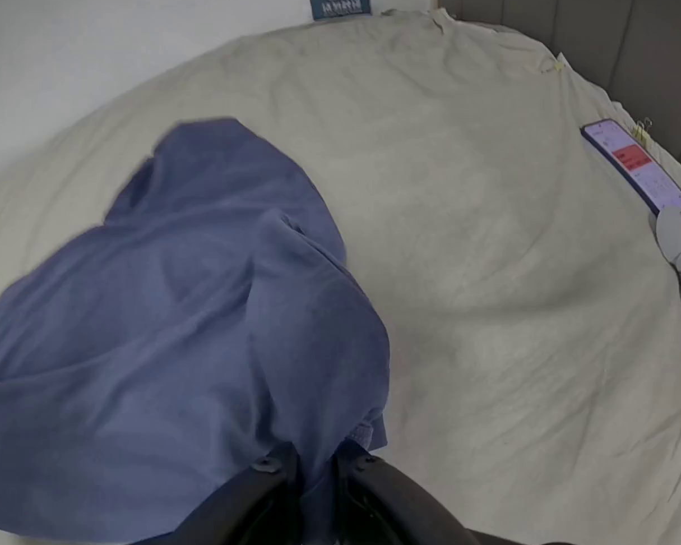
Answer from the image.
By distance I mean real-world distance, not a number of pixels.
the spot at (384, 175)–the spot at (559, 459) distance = 10.7 inches
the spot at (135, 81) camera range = 28.5 inches
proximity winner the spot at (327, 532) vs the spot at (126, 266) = The spot at (327, 532)
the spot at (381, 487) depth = 2.7 inches
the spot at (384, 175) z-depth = 11.5 inches
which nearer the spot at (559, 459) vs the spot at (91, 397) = The spot at (559, 459)
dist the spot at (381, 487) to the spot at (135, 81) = 43.6 inches
